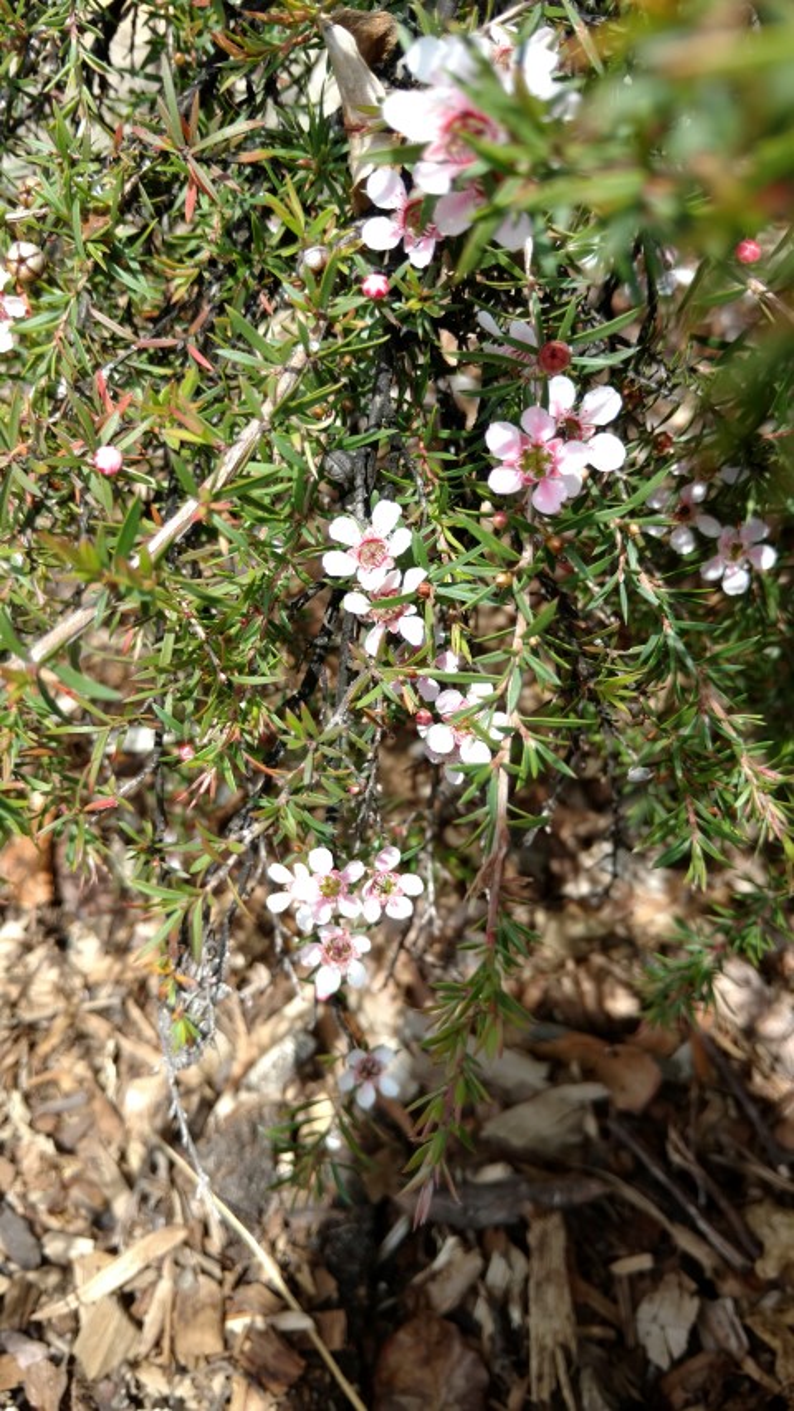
Question: Find the true width of the pink flower seen at (442,133).
Answer: 16 mm

Question: From this photo, how wide is the flower cluster seen at (452,139)?
A. 95 mm B. 40 mm C. 62 mm
Answer: B.

Question: Which one is more in the foreground, the flower cluster seen at (452,139) or the dead brown leaf seen at (609,1067)?
A. the dead brown leaf B. the flower cluster
Answer: B.

